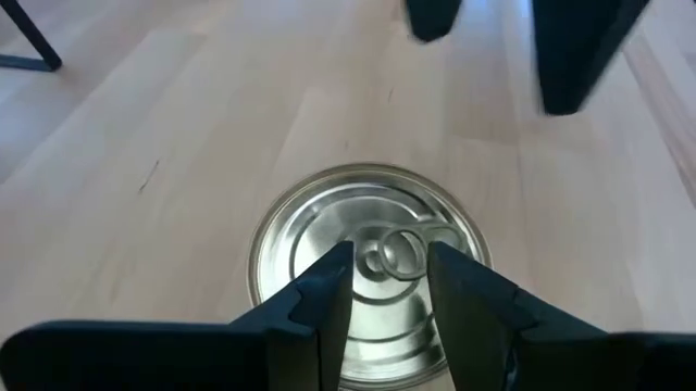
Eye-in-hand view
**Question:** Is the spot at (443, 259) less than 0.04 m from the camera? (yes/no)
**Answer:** no

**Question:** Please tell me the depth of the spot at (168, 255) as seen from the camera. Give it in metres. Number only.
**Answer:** 0.170

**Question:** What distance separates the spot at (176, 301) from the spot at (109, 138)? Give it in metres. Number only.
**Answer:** 0.122

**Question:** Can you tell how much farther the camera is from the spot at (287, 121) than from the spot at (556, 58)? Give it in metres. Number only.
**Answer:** 0.111

